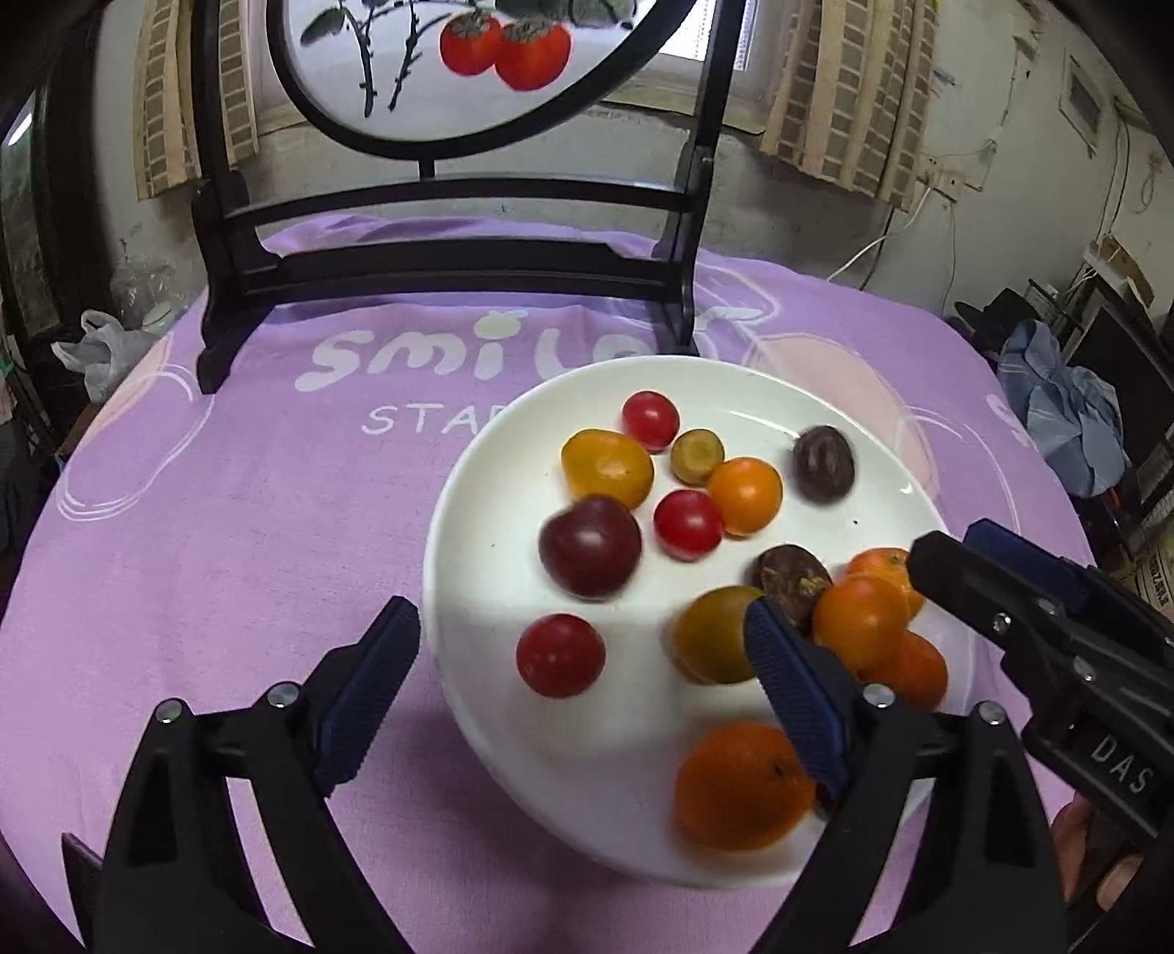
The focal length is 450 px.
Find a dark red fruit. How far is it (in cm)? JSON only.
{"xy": [588, 548], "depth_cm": 15.5}
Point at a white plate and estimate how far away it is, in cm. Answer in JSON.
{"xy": [593, 763], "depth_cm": 13.5}
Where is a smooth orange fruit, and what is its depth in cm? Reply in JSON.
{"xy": [862, 614], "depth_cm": 13.1}
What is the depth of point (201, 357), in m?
0.234
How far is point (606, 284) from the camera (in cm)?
28.9
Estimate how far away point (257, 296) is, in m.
0.268
